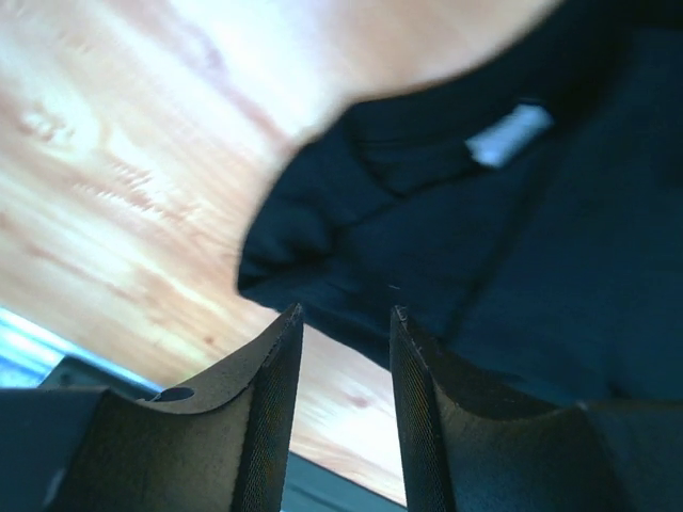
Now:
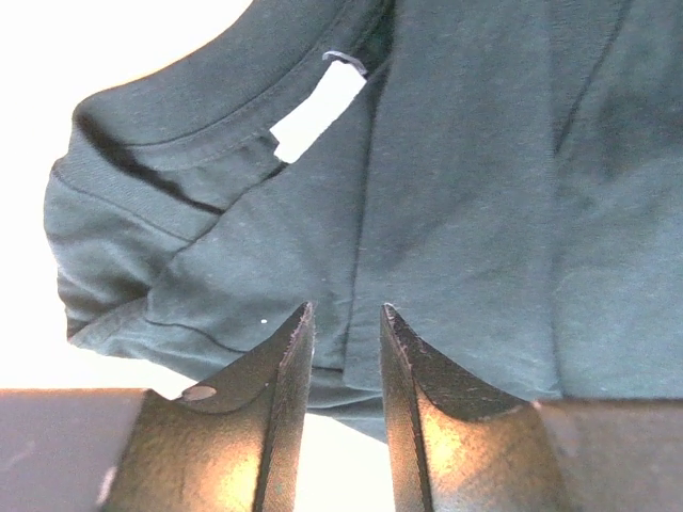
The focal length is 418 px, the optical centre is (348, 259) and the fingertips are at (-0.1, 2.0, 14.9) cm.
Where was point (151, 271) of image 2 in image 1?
[330, 240]
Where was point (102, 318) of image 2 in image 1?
[281, 275]
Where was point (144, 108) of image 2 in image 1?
[393, 116]
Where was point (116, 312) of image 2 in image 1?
[294, 271]
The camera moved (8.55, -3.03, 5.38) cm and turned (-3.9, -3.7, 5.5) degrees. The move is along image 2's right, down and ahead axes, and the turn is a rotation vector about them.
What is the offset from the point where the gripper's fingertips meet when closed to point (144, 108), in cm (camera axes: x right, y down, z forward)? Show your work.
Match in image 1: (393, 116)
Lens distortion: small
Corrected for the turn = (393, 116) rotated by (3.9, 3.7, -5.5) degrees = (406, 77)
Disparity in x = 406 − 144 = 262 px
Pixels from centre = 406 − 348 = 58 px
Depth = (focal length × move right − pixels from centre × move ahead) ÷ disparity = (418 × 8.55 − 58 × 5.38) ÷ 262 = (3573.9 − 312.04) ÷ 262 = 3261.86 ÷ 262 = 12.4 cm
Right of the camera = (x − centre x) × depth ÷ focal length = (144 − 348) × 12.4 ÷ 418 = -6.1 cm
Down from the camera = (y − centre y) × depth ÷ focal length = (108 − 259) × 12.4 ÷ 418 = -4.5 cm
Offset = (right, down, depth) − fingertips = (-6.1, -4.5, 12.4) − (-0.1, 2.0, 14.9) = (-6.0, -6.5, -2.5) cm
Between the fingers? no
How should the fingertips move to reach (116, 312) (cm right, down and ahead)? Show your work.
Match in image 1: (294, 271)
Lens distortion: small
Corrected for the turn = (294, 271) rotated by (3.9, 3.7, -5.5) degrees = (321, 246)
Disparity in x = 321 − 116 = 205 px
Pixels from centre = 321 − 348 = -27 px
Depth = (focal length × move right − pixels from centre × move ahead) ÷ disparity = (418 × 8.55 − (-27) × 5.38) ÷ 205 = (3573.9 − (-145.26)) ÷ 205 = 3719.16 ÷ 205 = 18.1 cm
Right of the camera ≈ -10.2 cm
Down from the camera ≈ 2.3 cm
Offset = (right, down, depth) − fingertips = (-10.2, 2.3, 18.1) − (-0.1, 2.0, 14.9) = (-10.1, 0.3, 3.2) cm
Between the fingers? no
